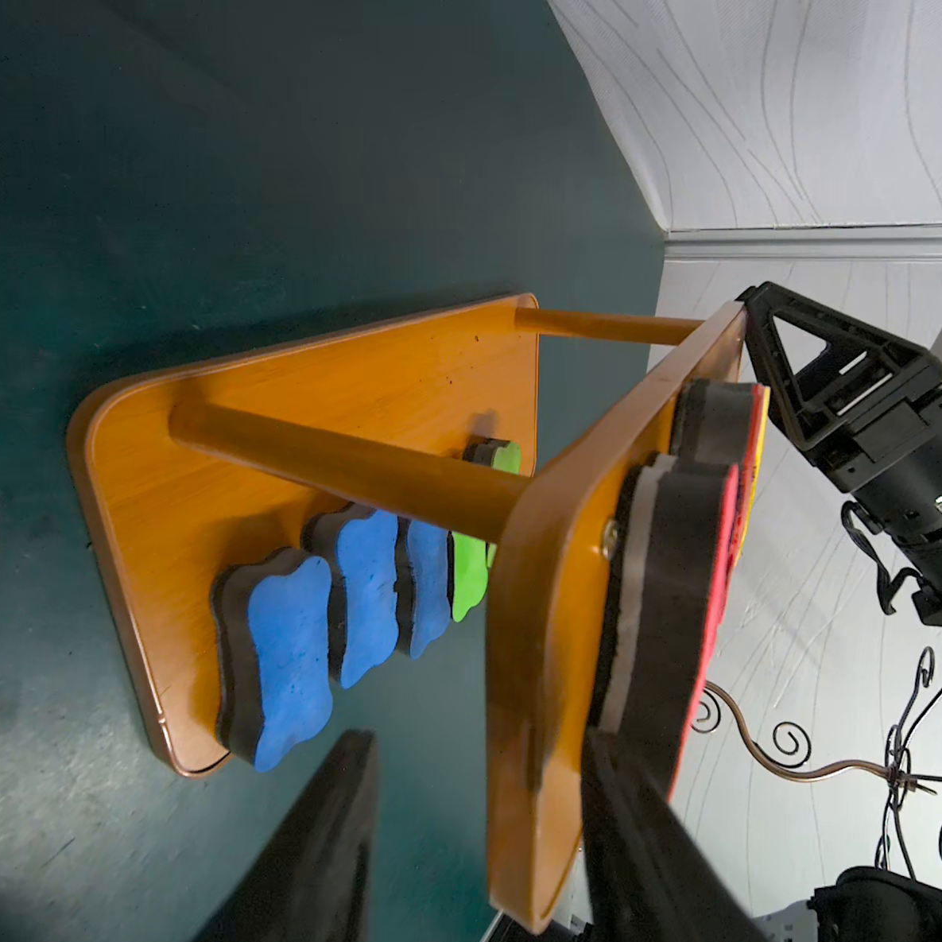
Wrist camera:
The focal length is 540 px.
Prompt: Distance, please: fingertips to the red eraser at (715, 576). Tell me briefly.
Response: My estimate: 5.3 cm.

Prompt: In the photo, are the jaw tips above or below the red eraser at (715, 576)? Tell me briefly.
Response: In the photo, the jaw tips are below the red eraser at (715, 576).

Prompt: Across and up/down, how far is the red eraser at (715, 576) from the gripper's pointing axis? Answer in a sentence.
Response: You'd move 4.3 cm right and 2.6 cm up.

